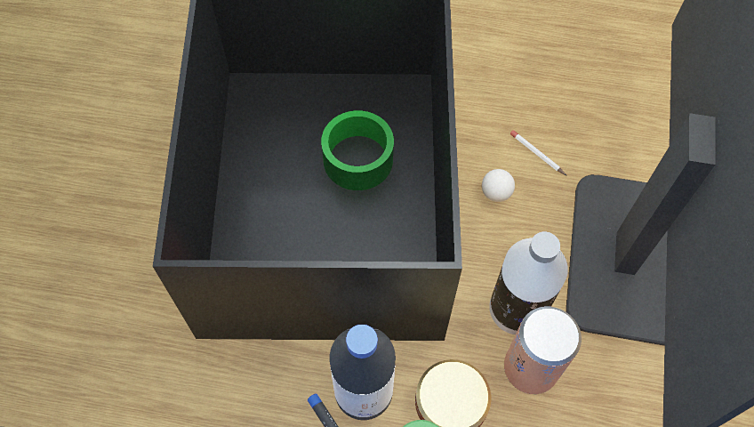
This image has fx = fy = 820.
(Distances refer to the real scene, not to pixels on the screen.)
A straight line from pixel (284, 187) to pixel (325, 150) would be seventy-eight millimetres long.
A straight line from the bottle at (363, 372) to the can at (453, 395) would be one hundred fifty-six millimetres long.
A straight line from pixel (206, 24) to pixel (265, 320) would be three hundred seventy millimetres long.
